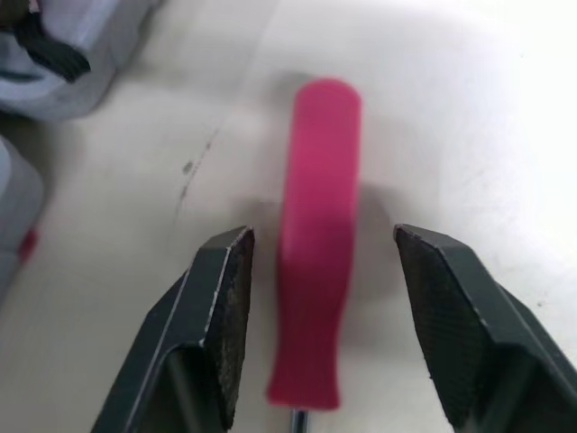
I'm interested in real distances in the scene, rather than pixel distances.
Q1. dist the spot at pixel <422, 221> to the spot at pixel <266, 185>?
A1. 48 millimetres.

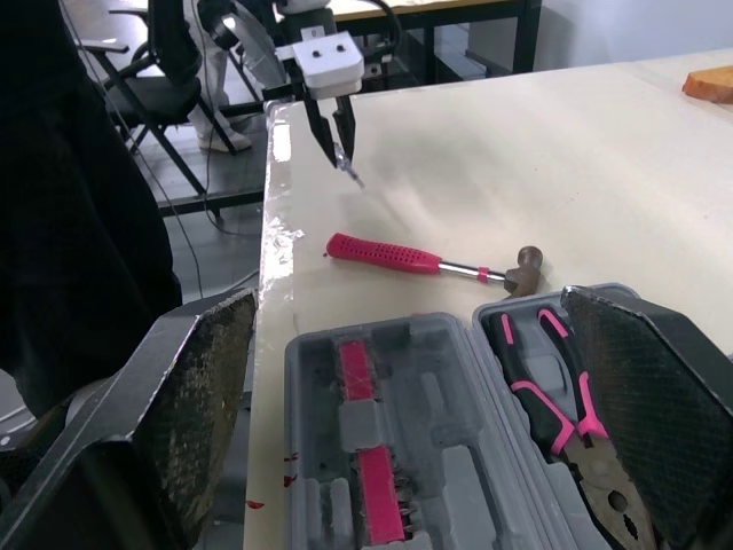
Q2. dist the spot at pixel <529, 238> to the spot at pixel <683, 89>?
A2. 430 millimetres.

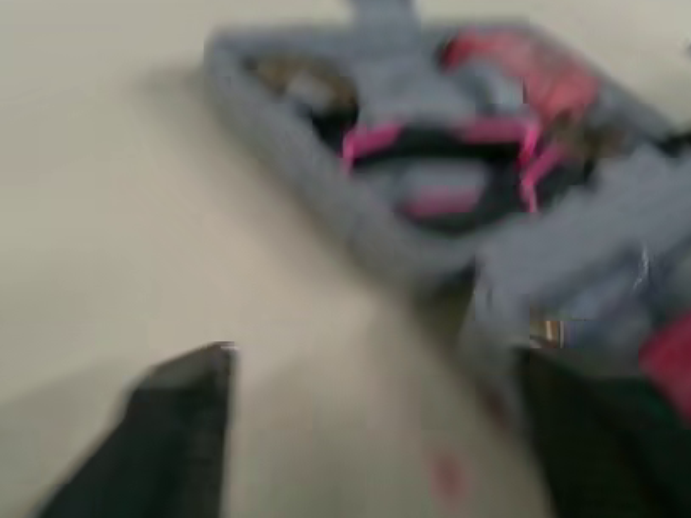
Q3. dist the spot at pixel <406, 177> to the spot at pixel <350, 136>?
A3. 21 millimetres.

